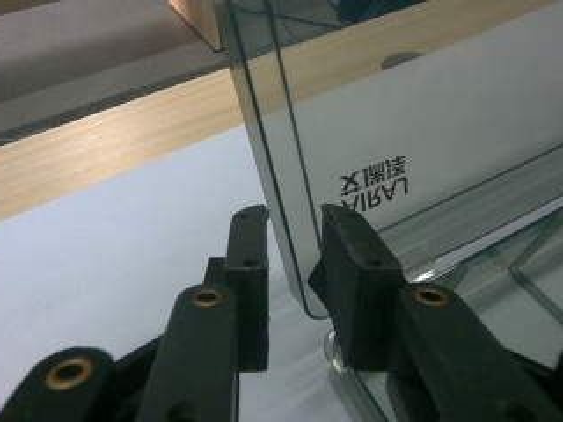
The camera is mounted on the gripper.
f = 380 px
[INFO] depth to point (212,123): 27.4 cm
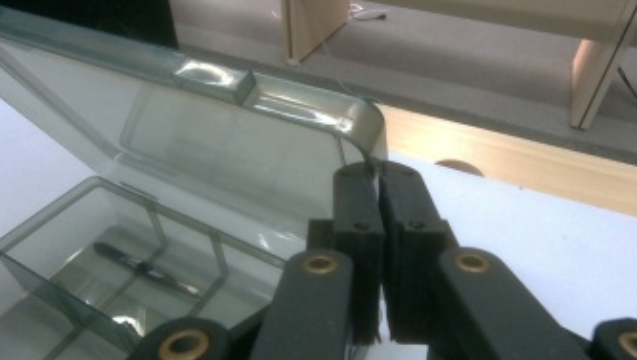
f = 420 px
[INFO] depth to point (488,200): 29.9 cm
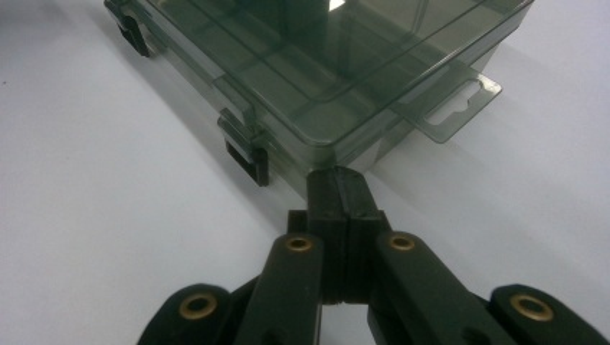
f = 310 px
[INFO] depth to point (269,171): 15.0 cm
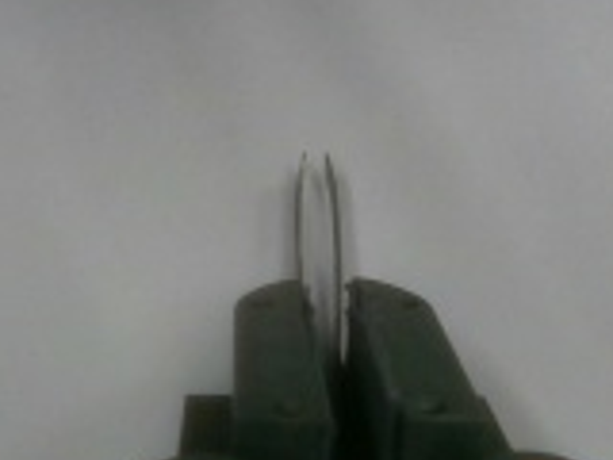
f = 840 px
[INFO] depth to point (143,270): 12.2 cm
